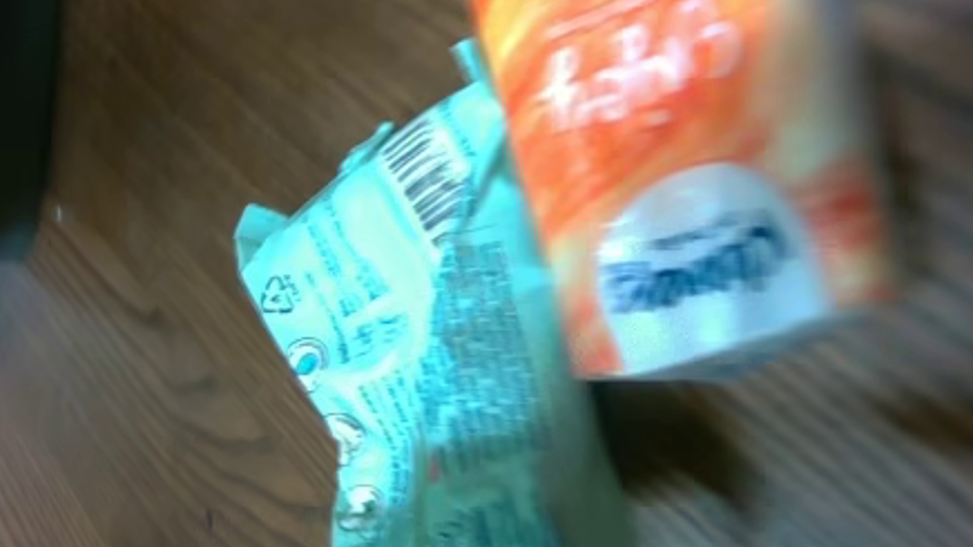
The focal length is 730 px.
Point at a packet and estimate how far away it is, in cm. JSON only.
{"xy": [670, 50], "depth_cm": 10.1}
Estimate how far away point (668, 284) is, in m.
0.108
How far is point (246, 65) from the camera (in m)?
0.205
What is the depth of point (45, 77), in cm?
27.2
